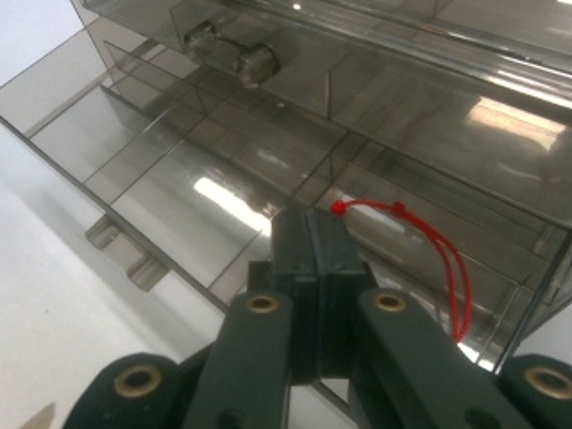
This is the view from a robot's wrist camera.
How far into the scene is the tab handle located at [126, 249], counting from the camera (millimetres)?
I'd estimate 128 mm.
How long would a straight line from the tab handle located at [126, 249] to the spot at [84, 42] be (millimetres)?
~125 mm
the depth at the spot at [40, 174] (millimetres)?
Roughly 227 mm from the viewpoint.
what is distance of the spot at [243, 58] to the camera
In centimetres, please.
About 11.8 cm from the camera.
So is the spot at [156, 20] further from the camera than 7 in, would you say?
No.
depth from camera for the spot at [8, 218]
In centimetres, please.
Roughly 21.0 cm.
